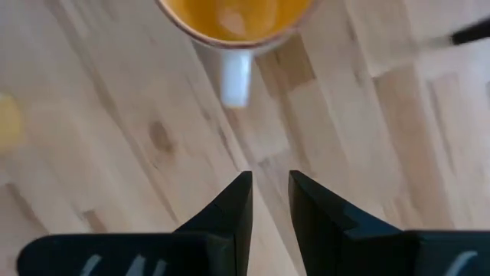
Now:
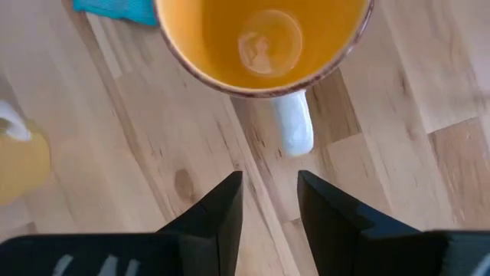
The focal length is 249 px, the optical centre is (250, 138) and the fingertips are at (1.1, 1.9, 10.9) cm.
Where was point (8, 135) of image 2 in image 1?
out of view
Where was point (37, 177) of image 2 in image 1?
[10, 138]
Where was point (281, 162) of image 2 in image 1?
[247, 110]
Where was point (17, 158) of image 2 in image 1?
out of view
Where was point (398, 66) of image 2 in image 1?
[346, 17]
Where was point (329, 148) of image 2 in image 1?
[289, 96]
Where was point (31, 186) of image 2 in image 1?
[6, 147]
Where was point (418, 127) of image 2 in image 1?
[364, 72]
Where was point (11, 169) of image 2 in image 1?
out of view
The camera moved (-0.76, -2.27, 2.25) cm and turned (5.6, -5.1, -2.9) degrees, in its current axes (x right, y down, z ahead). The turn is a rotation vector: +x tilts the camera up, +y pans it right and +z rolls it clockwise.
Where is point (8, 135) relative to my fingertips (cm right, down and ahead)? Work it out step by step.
Same point in image 1: out of view, so can't triangulate
Depth ≈ 19.1 cm
Right of the camera ≈ -18.8 cm
Down from the camera ≈ -0.2 cm
Offset = (right, down, depth) - fingertips = (-18.8, -0.2, 19.1) - (1.1, 1.9, 10.9) = (-19.9, -2.1, 8.2) cm
Between the fingers? no
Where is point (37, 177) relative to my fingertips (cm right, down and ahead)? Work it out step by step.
Same point in image 1: (10, 138)
Lens distortion: small
Without the rotation = (10, 138) rotated by (-5.6, 5.1, 2.9) degrees = (49, 151)
Shift in y = 151 - 177 = -26 px
Pixels from centre = 151 - 138 = 13 px
Depth = (focal length × move down - pixels from centre × move ahead) / shift = (249 × (-2.27) - 13 × 2.25) / (-26) = (-565.23 - 29.25) / (-26) = -594.48 / (-26) = 22.9 cm
Right of the camera ≈ -19.9 cm
Down from the camera ≈ 3.6 cm
Offset = (right, down, depth) - fingertips = (-19.9, 3.6, 22.9) - (1.1, 1.9, 10.9) = (-21.0, 1.7, 12.0) cm
Between the fingers? no
